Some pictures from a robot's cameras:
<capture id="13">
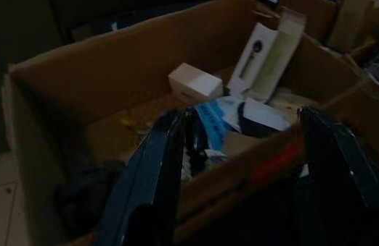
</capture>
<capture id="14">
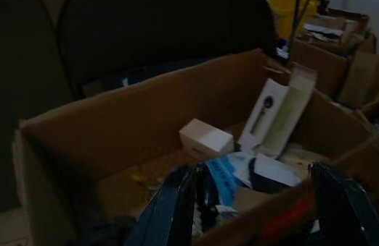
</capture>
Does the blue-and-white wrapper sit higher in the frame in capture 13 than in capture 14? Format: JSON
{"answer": "yes"}
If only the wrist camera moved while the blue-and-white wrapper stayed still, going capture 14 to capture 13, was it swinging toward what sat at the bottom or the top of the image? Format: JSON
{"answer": "the bottom"}
